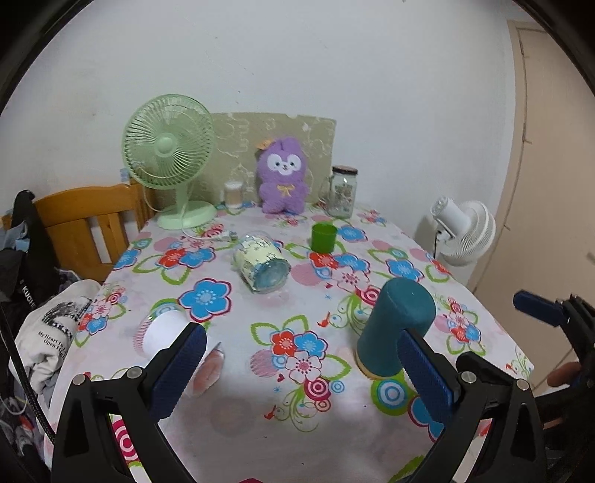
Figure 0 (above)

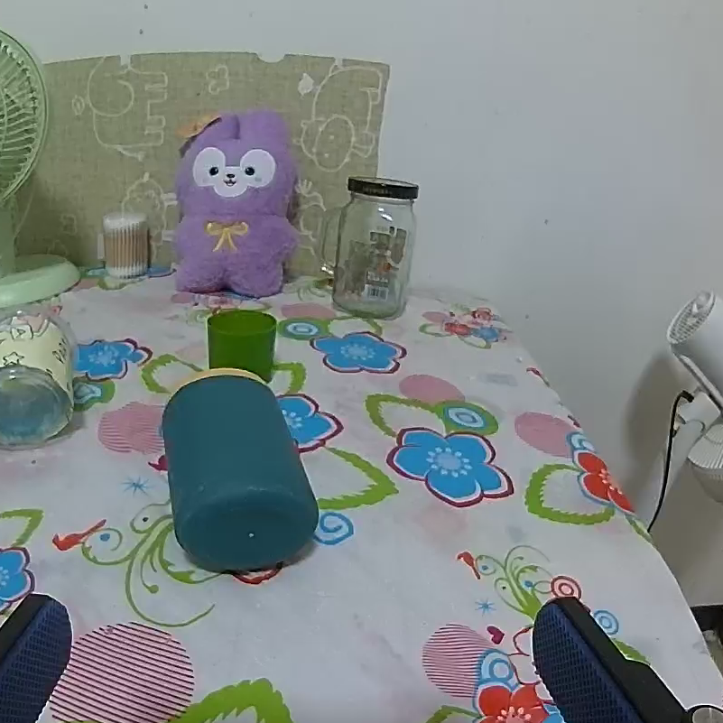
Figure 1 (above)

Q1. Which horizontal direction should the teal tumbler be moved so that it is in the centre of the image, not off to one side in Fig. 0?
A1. Left

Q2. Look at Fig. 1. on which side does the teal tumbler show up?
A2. Left

